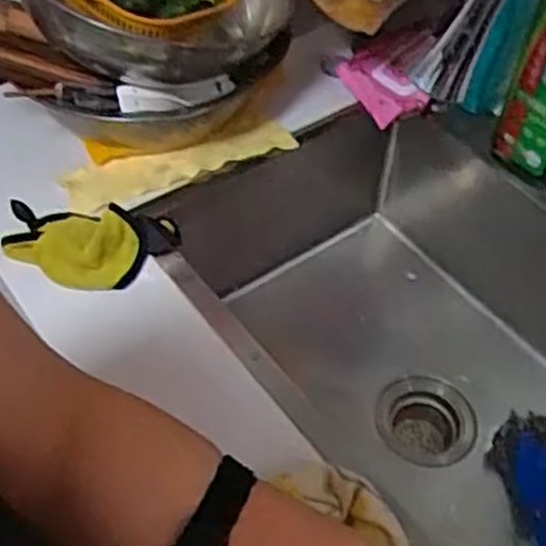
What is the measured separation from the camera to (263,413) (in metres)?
0.706

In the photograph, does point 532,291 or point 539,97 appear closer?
point 539,97

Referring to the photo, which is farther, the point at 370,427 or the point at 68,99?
the point at 370,427

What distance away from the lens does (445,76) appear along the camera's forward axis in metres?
0.627

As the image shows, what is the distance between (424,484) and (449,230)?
322 millimetres

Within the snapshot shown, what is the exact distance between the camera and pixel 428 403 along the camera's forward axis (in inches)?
37.71

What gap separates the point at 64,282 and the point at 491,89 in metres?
0.524

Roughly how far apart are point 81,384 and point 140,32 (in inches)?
18.05

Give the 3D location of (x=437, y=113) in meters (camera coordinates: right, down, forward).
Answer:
(0.194, -0.188, 0.955)

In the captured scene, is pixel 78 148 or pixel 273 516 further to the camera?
pixel 78 148

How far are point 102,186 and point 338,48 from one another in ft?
1.096

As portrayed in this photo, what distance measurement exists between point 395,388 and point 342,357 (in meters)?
0.086

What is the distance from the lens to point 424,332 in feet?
3.336

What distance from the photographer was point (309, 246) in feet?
3.479

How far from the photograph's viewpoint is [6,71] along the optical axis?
826 mm

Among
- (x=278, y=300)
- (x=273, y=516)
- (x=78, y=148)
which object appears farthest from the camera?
(x=278, y=300)

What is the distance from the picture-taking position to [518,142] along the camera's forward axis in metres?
0.869

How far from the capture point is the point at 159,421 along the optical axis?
0.441 meters

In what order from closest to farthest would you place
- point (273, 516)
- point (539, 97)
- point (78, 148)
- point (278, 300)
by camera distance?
point (273, 516) < point (539, 97) < point (78, 148) < point (278, 300)

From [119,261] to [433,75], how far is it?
0.350 m

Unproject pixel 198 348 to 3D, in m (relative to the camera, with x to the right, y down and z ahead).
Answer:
(-0.068, 0.068, 0.747)

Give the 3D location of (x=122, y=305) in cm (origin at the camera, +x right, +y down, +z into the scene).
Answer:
(-14.4, 3.1, 77.8)

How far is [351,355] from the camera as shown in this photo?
1014 millimetres
